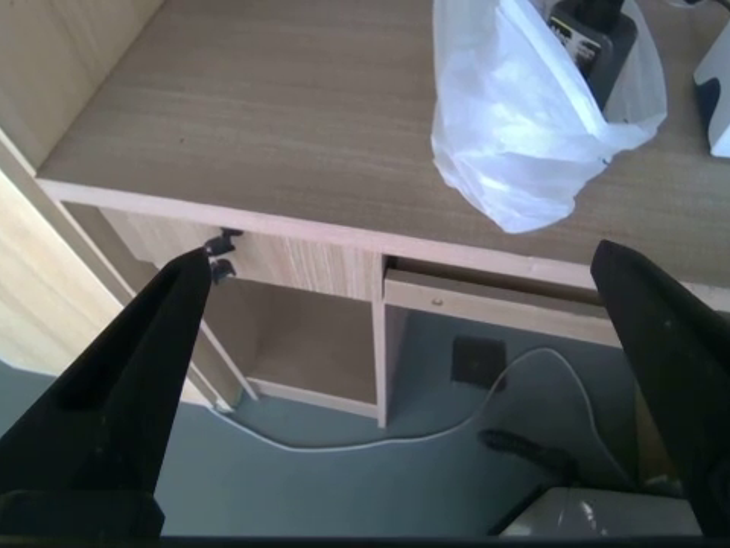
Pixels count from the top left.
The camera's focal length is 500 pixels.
d(the bag at (536, 105), the surface at (394, 238))	14.5cm
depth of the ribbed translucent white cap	not visible
